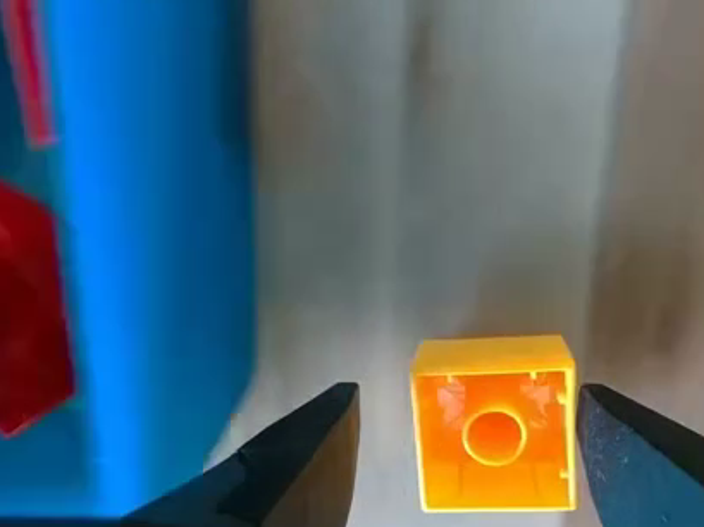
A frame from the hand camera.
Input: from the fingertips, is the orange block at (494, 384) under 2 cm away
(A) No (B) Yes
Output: B
